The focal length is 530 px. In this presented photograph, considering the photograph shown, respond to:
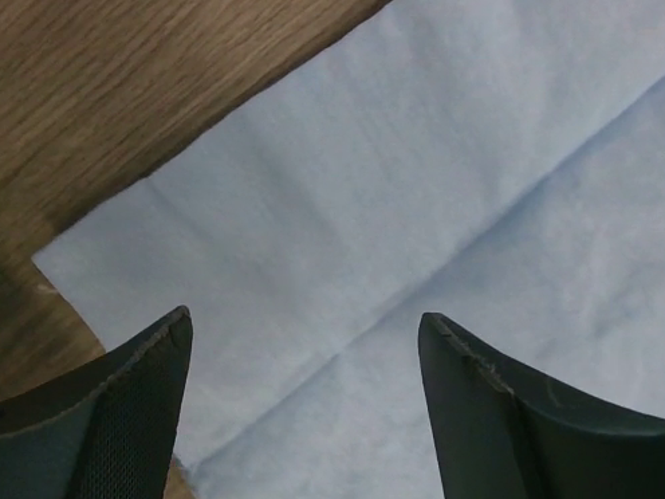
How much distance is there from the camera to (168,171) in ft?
0.62

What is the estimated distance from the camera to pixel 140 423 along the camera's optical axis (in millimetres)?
103

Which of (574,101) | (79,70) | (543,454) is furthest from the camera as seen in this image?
(574,101)

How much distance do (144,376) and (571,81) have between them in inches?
7.25

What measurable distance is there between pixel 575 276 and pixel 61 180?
20.2cm

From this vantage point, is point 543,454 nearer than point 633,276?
Yes

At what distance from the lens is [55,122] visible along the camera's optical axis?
0.586 ft

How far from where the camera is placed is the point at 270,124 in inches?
7.44

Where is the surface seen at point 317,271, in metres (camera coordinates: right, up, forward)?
(-0.006, -0.009, 0.205)

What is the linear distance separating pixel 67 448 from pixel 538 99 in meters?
0.19

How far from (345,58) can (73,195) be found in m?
0.11

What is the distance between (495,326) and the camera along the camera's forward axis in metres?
0.22

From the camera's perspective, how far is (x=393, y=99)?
0.636ft

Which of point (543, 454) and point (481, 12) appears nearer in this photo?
point (543, 454)

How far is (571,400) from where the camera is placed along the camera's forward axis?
84 millimetres

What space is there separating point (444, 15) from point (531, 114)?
50mm

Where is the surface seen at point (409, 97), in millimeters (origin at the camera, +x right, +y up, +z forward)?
(28, 56, 194)

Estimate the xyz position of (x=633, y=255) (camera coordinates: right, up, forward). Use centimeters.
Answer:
(12.4, -0.2, 21.8)

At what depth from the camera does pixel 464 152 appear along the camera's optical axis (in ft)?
0.66

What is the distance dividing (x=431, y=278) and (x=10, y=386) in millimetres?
170

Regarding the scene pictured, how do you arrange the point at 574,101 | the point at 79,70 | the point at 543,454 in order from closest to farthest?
the point at 543,454 < the point at 79,70 < the point at 574,101

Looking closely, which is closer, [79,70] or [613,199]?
[79,70]

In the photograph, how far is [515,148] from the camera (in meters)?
0.20
